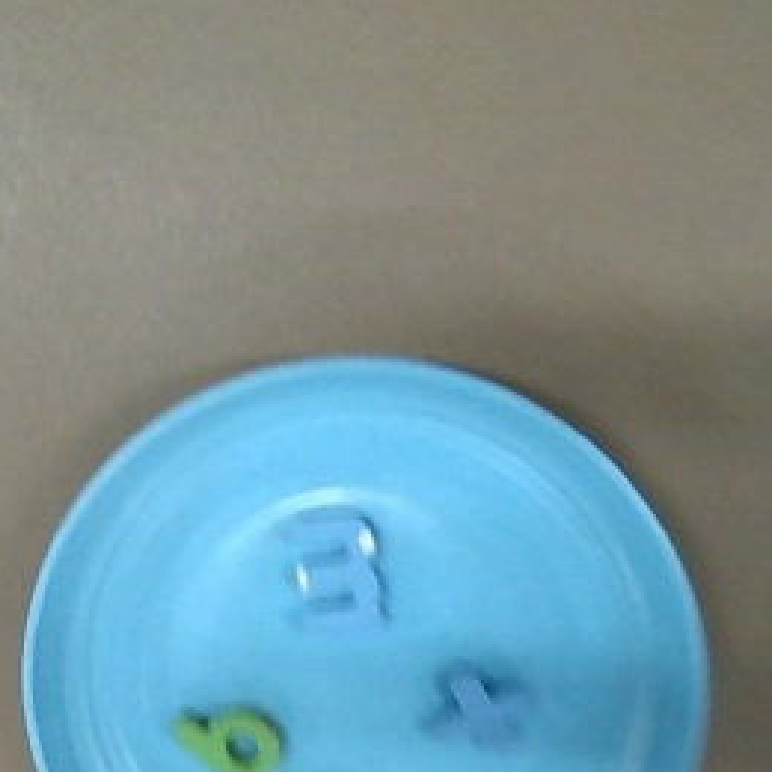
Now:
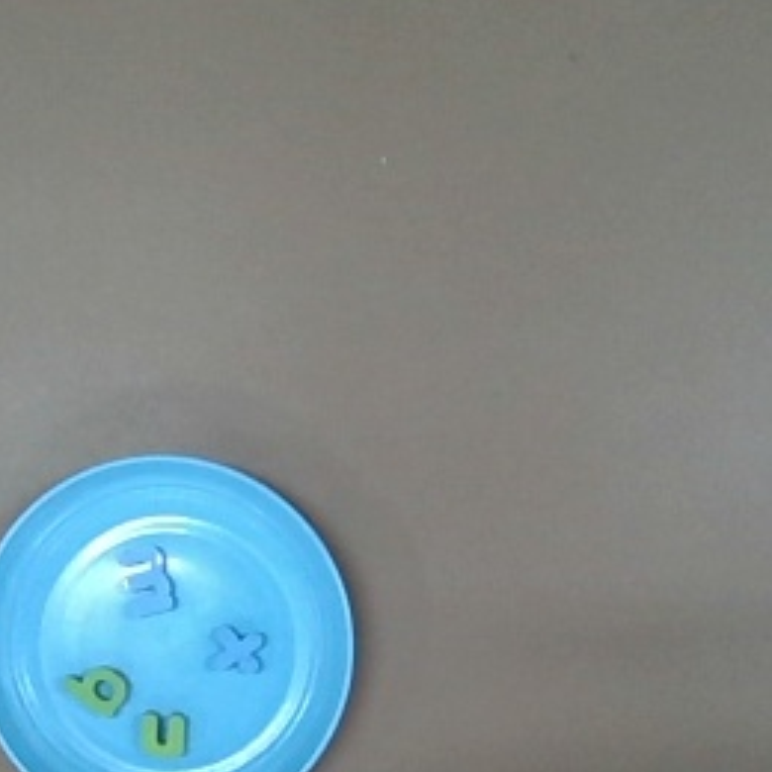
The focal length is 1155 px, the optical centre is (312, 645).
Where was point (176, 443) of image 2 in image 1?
[422, 329]
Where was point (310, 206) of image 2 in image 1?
out of view
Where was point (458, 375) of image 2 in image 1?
out of view
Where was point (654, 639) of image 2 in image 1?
out of view
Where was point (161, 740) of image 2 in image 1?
out of view
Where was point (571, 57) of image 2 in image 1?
out of view
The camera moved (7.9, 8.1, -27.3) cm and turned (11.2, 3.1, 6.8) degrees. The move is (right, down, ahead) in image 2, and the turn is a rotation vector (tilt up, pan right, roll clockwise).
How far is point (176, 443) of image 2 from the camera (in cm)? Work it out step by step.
Match in image 1: (422, 329)
Lens distortion: small
Corrected for the turn = (422, 329) rotated by (-11.2, -3.1, -6.8) degrees = (333, 556)
Parallax in x = 333 - 176 = 157 px
Pixels from centre = 333 - 312 = 21 px
Depth = (focal length × move right - pixels from centre × move ahead) / parallax = (1155 × 7.9 - 21 × (-27.3)) / 157 = (9124.5 - (-573.3)) / 157 = 9697.8 / 157 = 61.8 cm
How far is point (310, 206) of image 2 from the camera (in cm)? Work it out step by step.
Match in image 1: out of view, so can't triangulate
Estimated depth ≈ 60.3 cm
